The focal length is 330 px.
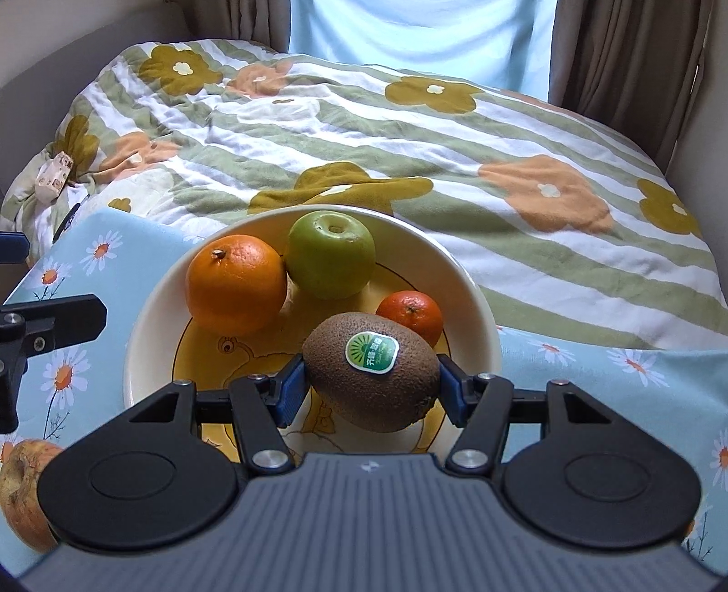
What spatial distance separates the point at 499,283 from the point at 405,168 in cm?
30.1

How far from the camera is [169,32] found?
39.95 inches

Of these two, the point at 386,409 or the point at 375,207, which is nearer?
the point at 386,409

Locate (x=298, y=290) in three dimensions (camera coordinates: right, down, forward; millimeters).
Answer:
(-44, 7, 211)

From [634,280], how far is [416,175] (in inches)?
17.70

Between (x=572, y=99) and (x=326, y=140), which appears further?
(x=572, y=99)

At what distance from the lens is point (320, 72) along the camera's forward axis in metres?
0.91

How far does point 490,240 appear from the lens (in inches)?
19.82

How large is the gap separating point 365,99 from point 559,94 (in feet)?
2.56

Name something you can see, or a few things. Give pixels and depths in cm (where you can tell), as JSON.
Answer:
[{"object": "cream bowl", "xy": [149, 318], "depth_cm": 17.0}, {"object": "brown kiwi", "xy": [370, 371], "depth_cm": 11.4}, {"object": "small mandarin", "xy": [410, 314], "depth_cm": 17.0}, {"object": "reddish apple", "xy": [21, 492]}, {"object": "green apple", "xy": [331, 255], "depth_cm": 17.8}]

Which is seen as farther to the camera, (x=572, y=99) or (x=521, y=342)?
(x=572, y=99)

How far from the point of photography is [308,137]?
2.358ft

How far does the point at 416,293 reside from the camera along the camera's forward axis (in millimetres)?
181

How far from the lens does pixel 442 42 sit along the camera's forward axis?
1088mm

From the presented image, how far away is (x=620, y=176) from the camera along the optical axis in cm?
65.5

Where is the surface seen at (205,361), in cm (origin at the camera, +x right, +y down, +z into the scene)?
(-9.7, 4.9, 18.2)

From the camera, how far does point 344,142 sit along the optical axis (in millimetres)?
701

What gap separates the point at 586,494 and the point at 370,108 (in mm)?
892
